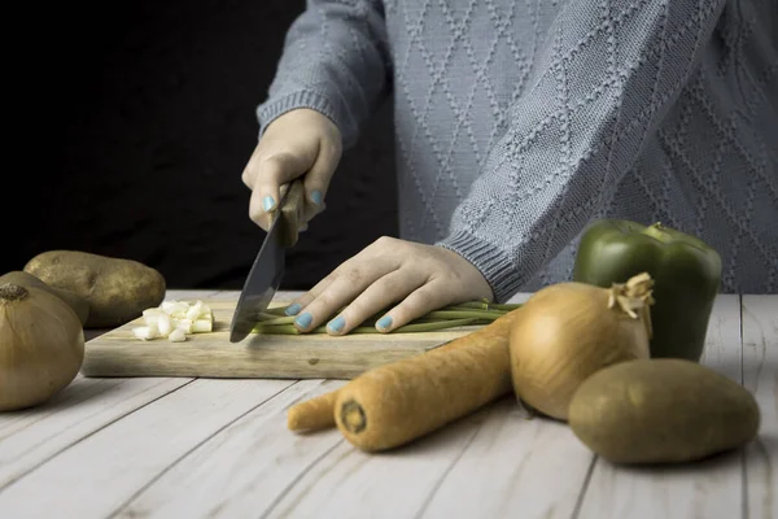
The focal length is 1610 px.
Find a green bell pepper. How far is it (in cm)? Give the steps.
Location: (668, 273)
Edge pixels: (593, 222), (707, 322)
Size in pixels = √((707 - 593)² + (322 - 222)²) = 152 px
Actual size ≈ 10.3 cm
Depth = focal length · actual size / size in pixels = 1610 · 10.3 / 152 = 109.1 cm
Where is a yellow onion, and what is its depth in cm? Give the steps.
Location: (576, 337)
Edge pixels: (514, 383), (652, 283)
Size in pixels = √((652 - 514)² + (383 - 283)²) = 170 px
Actual size ≈ 10.5 cm
Depth = focal length · actual size / size in pixels = 1610 · 10.5 / 170 = 99.4 cm
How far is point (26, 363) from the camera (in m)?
1.06
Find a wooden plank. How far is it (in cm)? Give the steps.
Location: (253, 353)
Edge pixels: (86, 357), (471, 330)
Size in pixels = √((471 - 86)² + (357 - 330)²) = 386 px
Actual size ≈ 27.8 cm
Depth = focal length · actual size / size in pixels = 1610 · 27.8 / 386 = 116.0 cm
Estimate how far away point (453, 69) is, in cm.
155.8
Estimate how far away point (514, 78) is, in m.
1.53
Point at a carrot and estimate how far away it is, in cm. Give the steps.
Location: (425, 389)
Edge pixels: (340, 430), (507, 350)
Size in pixels = √((507 - 340)² + (430 - 350)²) = 185 px
Actual size ≈ 11.6 cm
Depth = focal length · actual size / size in pixels = 1610 · 11.6 / 185 = 101.0 cm
